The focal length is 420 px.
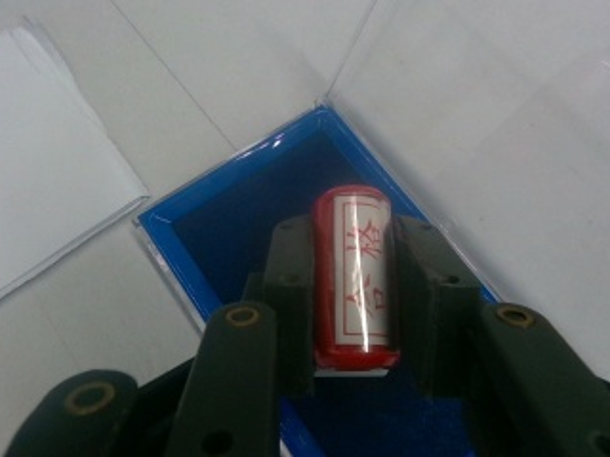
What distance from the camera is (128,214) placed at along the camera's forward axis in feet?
0.525

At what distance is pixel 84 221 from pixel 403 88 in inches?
5.63

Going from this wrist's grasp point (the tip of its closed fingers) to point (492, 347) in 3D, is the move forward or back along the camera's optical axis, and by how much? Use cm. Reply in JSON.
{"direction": "back", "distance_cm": 5.0}

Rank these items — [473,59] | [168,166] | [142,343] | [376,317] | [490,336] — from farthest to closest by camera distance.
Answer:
1. [473,59]
2. [168,166]
3. [142,343]
4. [376,317]
5. [490,336]

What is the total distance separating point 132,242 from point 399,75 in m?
0.134

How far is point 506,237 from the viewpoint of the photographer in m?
0.163

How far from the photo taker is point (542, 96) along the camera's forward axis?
0.185m

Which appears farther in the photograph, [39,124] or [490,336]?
[39,124]

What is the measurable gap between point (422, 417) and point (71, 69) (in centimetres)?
19.6

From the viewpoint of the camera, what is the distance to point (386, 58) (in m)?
0.189

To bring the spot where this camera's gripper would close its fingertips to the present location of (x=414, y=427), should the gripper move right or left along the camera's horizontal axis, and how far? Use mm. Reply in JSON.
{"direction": "right", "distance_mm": 22}

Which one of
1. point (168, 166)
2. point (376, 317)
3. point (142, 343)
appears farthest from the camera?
point (168, 166)

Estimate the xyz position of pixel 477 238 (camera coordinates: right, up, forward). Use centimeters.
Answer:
(6.8, -0.4, 16.2)

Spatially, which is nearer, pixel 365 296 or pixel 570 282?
pixel 365 296

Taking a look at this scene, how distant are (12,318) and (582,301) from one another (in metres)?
0.209

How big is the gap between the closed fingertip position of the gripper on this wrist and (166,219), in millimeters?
67

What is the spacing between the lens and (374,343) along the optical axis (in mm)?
83

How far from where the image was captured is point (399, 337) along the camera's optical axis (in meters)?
0.087

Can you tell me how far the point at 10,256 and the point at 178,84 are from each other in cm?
9.4

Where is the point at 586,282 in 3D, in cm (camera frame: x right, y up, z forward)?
(11.0, -2.1, 15.8)

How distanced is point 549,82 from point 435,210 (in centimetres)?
8.9

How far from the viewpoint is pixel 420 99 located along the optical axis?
7.18 inches

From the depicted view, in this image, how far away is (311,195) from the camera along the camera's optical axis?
5.89 inches

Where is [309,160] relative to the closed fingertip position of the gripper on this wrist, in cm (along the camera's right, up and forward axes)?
(-1.0, 3.1, 4.2)

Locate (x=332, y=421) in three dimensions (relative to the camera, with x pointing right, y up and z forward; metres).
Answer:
(0.008, -0.059, 0.126)

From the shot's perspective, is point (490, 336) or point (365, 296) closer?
point (490, 336)

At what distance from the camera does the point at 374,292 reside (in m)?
0.087
